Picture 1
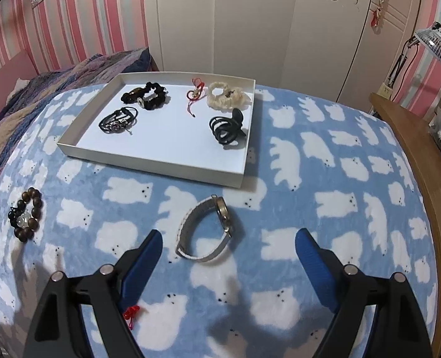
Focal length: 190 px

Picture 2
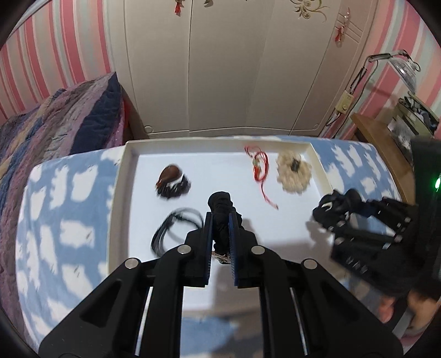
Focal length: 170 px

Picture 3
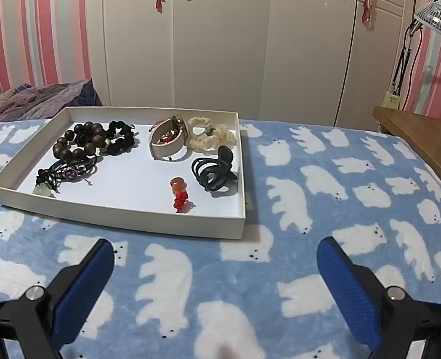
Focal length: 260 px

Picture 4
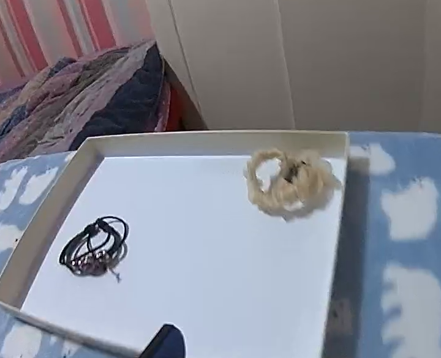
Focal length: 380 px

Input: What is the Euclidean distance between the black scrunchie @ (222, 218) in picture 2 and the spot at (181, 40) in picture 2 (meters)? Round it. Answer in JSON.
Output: {"value_m": 0.93}
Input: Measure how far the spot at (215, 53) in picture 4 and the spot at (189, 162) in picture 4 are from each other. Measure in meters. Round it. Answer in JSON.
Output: {"value_m": 0.84}
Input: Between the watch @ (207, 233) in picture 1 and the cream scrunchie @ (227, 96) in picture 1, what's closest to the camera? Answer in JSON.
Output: {"value": "watch"}
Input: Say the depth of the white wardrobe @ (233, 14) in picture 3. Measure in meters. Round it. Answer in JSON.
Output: {"value_m": 0.98}
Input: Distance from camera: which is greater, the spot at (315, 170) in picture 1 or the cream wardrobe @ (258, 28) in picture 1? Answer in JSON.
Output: {"value": "cream wardrobe @ (258, 28) in picture 1"}
